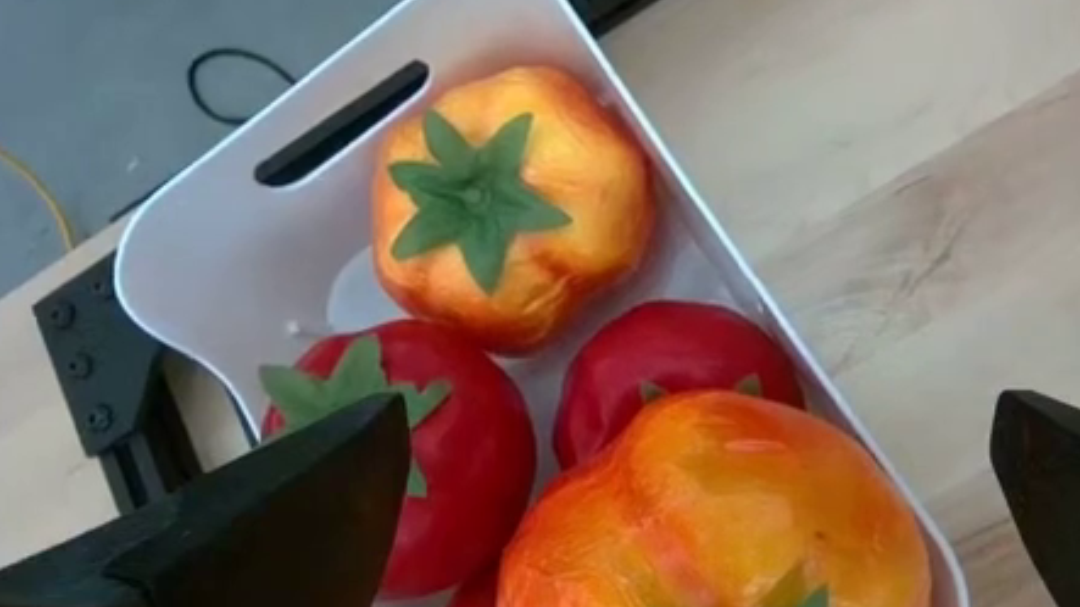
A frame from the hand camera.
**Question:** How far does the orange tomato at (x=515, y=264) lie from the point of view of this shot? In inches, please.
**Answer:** 7.7 in

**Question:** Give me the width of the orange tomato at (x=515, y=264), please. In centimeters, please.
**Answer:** 7.2 cm

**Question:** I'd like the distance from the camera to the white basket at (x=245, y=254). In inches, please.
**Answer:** 9.0 in

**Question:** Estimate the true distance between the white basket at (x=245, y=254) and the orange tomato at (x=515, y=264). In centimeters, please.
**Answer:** 9.0 cm

